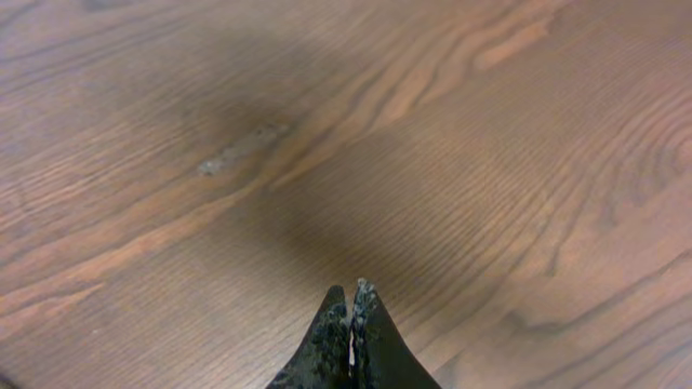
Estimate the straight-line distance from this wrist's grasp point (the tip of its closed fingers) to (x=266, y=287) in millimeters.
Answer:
179

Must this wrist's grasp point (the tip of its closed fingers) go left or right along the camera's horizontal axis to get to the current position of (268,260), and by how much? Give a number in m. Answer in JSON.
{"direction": "left", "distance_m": 0.056}

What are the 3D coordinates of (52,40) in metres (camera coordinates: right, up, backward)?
(-0.271, 0.142, -0.324)

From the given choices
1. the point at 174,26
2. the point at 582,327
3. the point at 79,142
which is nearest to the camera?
the point at 582,327

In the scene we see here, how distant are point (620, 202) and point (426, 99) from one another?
18.8 centimetres

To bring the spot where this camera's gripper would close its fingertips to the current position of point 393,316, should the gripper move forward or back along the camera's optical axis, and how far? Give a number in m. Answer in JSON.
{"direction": "forward", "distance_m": 0.163}

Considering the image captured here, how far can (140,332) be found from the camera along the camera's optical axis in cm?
24.6

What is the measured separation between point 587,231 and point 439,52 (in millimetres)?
209

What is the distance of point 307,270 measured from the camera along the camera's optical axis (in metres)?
0.27

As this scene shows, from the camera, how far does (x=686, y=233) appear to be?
29.3 cm

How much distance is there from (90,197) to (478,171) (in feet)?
1.05

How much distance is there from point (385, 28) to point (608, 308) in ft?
1.02

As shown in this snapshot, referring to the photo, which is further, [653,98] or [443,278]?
[653,98]

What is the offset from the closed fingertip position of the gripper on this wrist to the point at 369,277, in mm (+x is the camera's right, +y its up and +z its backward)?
(20, -29, -172)

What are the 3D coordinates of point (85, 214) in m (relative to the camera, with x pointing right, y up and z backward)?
(-0.201, -0.017, -0.272)

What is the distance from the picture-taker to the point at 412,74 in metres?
0.33

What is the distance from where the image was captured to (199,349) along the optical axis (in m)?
0.24

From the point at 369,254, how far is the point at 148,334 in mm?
168

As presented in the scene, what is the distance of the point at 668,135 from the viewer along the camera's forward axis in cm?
32.5

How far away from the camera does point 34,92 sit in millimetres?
306

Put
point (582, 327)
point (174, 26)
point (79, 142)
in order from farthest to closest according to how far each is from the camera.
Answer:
1. point (174, 26)
2. point (79, 142)
3. point (582, 327)

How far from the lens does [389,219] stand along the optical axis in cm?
28.3

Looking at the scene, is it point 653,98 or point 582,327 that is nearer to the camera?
point 582,327

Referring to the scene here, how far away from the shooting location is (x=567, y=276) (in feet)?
0.90

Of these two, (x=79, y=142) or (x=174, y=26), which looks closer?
(x=79, y=142)

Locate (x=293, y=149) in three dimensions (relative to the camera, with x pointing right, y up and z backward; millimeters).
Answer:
(-42, 37, -300)

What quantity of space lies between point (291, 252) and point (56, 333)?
6.73 inches
